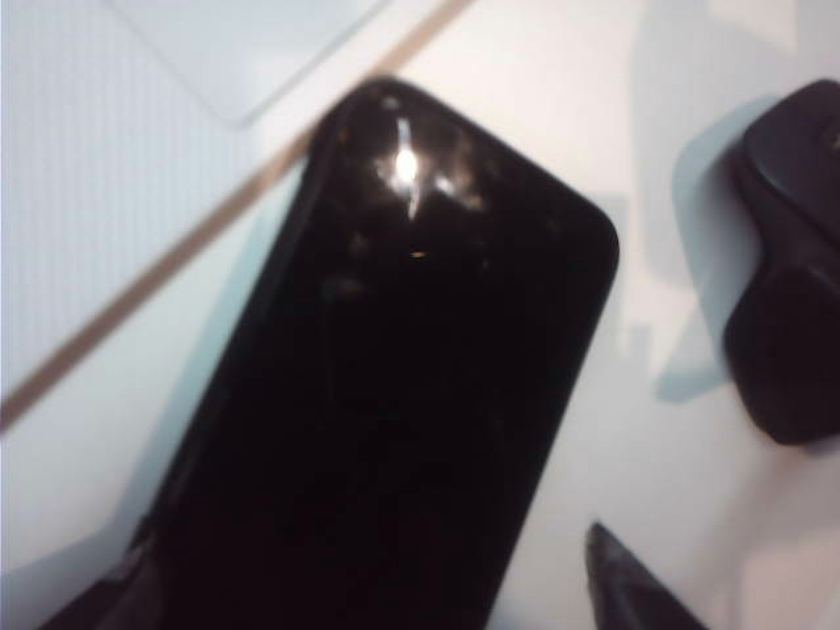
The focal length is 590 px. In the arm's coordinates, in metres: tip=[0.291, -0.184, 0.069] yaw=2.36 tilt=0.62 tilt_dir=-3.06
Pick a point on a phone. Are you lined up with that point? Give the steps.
Phone: pixel (395, 395)
Spot straight below the gripper: (319, 489)
Offset right in the image ≈ 0.016 m
Offset up in the image ≈ 0.019 m
Image right, in the arm's axes = (cos(yaw), sin(yaw)) = (cos(2.36), sin(2.36)) = (-0.710, 0.704)
Image up, in the arm's axes = (-sin(yaw), cos(yaw)) = (-0.704, -0.710)
Move = offset right × image right + offset up × image up = 0.016 × (-0.710, 0.704) + 0.019 × (-0.704, -0.710) = (-0.025, -0.002) m
Target = tip + move = (0.291, -0.184) + (-0.025, -0.002) = (0.266, -0.186) m
Distance to move = √((-0.025)² + (-0.002)²) = 0.025 m
Lined up (within 0.02 m)? 0.025 ≥ 0.02, so no
